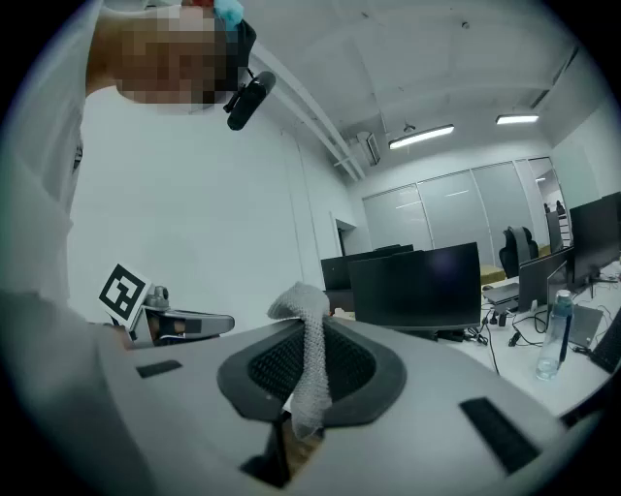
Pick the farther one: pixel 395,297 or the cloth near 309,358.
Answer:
Pixel 395,297 lies farther out.
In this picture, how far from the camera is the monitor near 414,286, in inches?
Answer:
Its depth is about 19.7 in.
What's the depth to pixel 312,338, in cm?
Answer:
Approximately 8.7 cm.
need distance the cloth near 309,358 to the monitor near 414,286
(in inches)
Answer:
Estimated: 23.0 in.
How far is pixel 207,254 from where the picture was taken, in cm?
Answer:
Looks like 65.6 cm.
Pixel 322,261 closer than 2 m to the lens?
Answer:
yes
